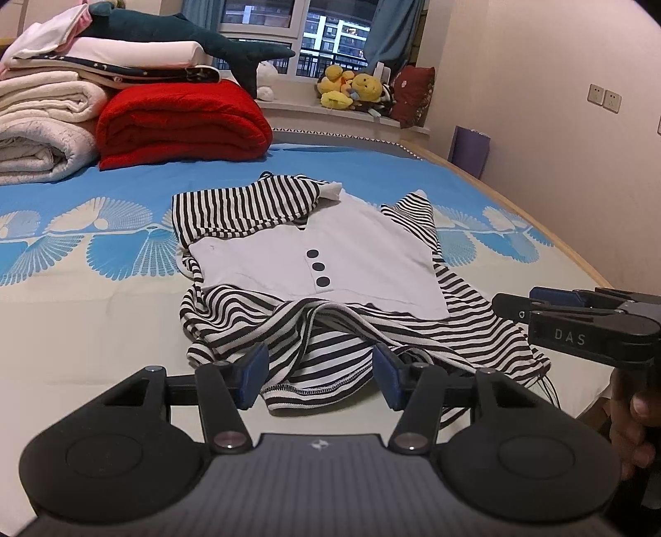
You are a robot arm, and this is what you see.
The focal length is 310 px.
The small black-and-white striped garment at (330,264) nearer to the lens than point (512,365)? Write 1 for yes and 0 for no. 0
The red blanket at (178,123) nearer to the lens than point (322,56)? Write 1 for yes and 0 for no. 1
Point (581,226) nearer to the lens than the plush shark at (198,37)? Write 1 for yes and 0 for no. 0
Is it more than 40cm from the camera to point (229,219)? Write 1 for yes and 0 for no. 1
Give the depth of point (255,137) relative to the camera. 89.5cm
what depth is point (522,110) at 114.4cm
